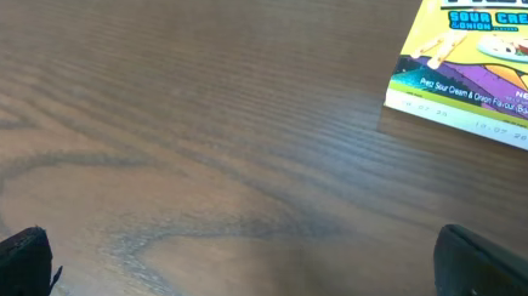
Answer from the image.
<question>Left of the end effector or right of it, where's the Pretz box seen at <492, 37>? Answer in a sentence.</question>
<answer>Relative to the gripper, the Pretz box seen at <492, 37> is on the right.</answer>
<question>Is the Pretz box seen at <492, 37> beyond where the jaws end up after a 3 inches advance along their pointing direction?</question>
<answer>yes</answer>
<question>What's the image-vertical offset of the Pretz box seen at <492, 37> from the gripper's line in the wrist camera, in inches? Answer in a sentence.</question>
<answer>In the end effector frame, the vertical misalignment between the approach axis and the Pretz box seen at <492, 37> is 0.9 inches up.</answer>
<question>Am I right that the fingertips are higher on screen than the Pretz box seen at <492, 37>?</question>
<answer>No.</answer>
